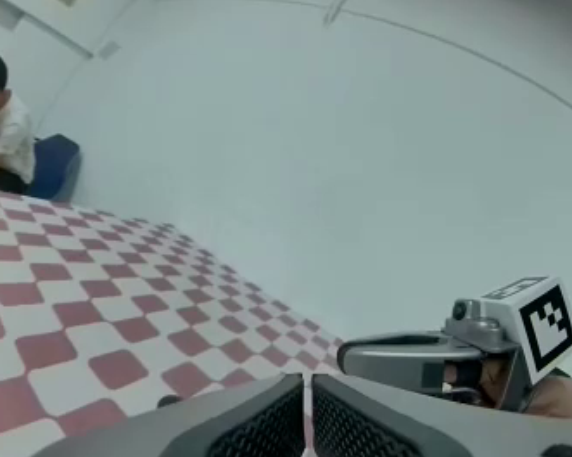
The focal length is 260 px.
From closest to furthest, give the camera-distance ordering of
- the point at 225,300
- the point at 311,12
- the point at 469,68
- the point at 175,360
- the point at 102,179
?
the point at 175,360 < the point at 225,300 < the point at 469,68 < the point at 311,12 < the point at 102,179

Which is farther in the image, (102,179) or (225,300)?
(102,179)

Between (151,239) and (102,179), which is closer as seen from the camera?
(151,239)

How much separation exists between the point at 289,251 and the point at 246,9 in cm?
145.9

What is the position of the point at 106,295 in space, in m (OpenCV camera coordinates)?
(-0.385, 0.137, 0.491)

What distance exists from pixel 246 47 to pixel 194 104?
41.6cm

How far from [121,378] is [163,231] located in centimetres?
87.0

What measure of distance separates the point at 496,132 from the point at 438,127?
250mm

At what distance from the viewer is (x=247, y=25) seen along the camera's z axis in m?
1.290

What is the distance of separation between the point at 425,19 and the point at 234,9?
3.639 ft

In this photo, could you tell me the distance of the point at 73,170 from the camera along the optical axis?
167.3 cm

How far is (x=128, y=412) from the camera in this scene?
0.909 feet

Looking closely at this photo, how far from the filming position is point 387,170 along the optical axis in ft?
3.139

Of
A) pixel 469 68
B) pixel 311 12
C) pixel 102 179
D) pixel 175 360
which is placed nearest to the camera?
pixel 175 360

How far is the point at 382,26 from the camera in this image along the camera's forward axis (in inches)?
40.75

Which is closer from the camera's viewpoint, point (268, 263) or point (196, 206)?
point (268, 263)

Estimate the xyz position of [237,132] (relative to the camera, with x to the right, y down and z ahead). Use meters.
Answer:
(-0.232, -0.456, 1.201)

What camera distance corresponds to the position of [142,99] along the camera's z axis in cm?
148.2

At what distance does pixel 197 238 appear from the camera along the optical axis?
47.61 inches

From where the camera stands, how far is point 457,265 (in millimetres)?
834

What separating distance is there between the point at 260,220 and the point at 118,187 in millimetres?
997

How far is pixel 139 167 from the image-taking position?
1.408m

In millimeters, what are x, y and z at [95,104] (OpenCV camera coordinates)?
(-1448, -945, 1672)
